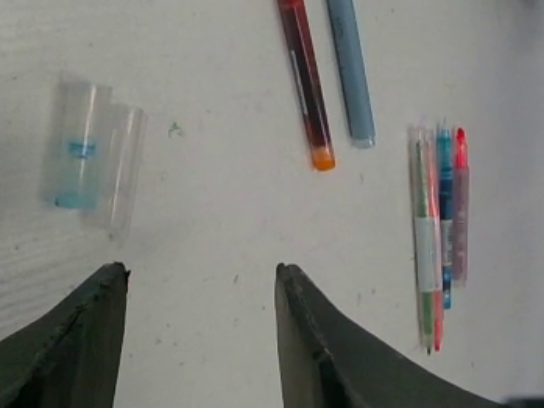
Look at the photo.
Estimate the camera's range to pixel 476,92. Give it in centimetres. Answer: 42.3cm.
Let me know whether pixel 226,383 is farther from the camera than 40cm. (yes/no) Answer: No.
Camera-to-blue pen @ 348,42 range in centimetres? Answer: 28.2cm.
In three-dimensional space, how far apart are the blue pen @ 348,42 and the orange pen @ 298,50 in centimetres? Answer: 3.6cm.
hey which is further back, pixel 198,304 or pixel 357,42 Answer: Pixel 357,42.
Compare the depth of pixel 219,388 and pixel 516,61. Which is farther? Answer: Pixel 516,61.
